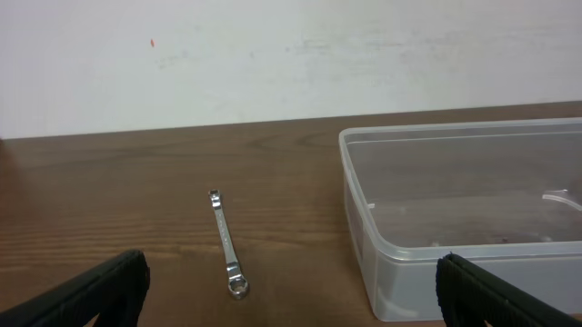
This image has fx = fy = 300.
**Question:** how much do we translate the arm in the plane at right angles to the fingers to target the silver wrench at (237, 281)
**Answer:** Needs 5.2 centimetres to the left and 15.2 centimetres down to point at the silver wrench.

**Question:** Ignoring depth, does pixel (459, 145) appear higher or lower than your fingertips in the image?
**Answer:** Pixel (459, 145) is higher in the image.

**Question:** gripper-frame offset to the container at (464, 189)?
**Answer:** In the gripper frame, the offset from the fingertips to the container at (464, 189) is 22.0 centimetres to the right, 12.3 centimetres down and 25.4 centimetres forward.

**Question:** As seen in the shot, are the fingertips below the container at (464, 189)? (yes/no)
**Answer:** Yes.

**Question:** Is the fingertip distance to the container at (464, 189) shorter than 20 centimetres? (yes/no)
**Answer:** No

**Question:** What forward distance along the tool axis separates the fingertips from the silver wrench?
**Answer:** Looks like 13.2 centimetres.

